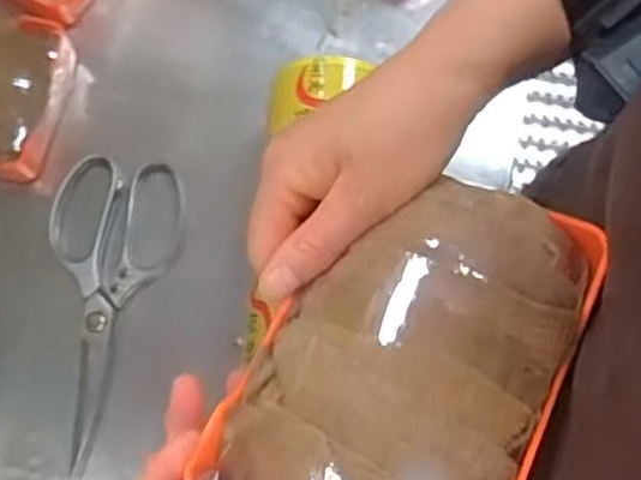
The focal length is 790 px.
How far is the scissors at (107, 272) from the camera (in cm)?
54.9
